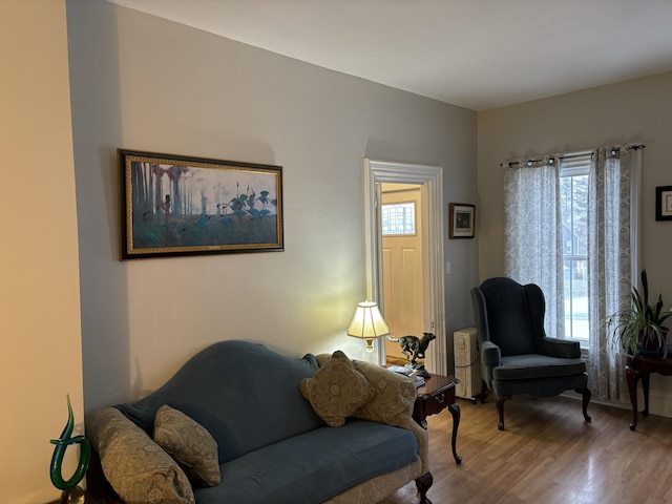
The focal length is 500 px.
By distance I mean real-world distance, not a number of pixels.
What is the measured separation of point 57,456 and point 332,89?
2.75 meters

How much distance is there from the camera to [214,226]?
2.91 metres

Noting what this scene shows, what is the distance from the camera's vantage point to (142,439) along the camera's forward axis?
6.81 ft

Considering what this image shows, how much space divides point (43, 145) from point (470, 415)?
11.9 feet

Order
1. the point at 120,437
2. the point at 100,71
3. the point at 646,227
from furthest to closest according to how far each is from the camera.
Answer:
the point at 646,227
the point at 100,71
the point at 120,437

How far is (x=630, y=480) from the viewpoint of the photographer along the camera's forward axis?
304 cm

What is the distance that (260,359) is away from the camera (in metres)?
2.88

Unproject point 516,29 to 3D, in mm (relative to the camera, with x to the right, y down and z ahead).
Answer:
(1050, -1295, 2939)

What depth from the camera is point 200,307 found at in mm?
2869

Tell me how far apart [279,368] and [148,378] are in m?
0.71

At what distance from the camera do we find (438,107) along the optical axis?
451cm

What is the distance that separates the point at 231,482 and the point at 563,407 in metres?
3.17

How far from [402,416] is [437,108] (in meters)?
2.80

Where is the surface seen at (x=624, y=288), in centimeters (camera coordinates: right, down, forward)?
(233, 29, 408)

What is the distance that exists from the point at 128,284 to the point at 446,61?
2.51m

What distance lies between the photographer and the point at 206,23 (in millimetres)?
2771

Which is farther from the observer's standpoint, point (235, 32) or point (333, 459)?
point (235, 32)

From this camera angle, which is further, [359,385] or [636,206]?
[636,206]

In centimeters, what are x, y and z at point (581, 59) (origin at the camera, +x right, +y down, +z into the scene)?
(171, -134, 352)

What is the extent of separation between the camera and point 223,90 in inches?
117

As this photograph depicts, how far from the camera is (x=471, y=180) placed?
16.2 ft

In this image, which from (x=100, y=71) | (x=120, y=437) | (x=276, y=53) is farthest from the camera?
(x=276, y=53)

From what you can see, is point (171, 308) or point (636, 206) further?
point (636, 206)
